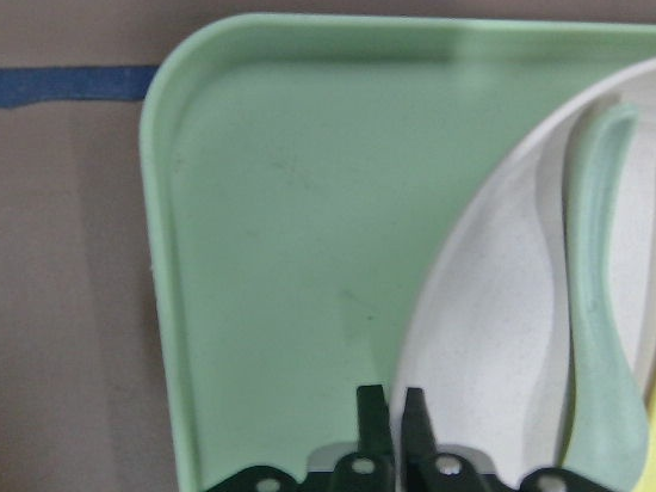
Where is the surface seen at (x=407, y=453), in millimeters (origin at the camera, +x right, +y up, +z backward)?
(17, -44, -119)

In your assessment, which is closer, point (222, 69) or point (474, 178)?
point (222, 69)

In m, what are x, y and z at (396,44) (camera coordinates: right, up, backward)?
(0.024, 0.070, -0.193)

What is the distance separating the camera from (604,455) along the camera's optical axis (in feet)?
0.650

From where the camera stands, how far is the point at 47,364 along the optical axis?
0.582 ft

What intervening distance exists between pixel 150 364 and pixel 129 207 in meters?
0.053

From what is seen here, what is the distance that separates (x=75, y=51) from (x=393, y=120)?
4.11 inches

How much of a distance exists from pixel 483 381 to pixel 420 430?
67 millimetres

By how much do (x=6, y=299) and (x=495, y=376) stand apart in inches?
6.20

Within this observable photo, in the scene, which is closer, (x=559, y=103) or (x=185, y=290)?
(x=185, y=290)

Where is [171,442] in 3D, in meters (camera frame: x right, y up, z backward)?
(-0.054, -0.067, -0.193)

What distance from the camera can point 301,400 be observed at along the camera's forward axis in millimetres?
206

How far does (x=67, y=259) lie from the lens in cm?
17.5

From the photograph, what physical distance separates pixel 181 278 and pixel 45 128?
0.061m

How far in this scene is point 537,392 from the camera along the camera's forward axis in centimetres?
19.5

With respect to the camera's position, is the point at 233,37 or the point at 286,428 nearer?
the point at 233,37

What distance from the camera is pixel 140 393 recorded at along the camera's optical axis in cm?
18.8

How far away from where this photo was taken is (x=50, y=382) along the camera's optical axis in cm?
17.8

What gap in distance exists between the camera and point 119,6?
0.554 ft

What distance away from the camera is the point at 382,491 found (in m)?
0.100

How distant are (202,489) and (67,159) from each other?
0.392ft
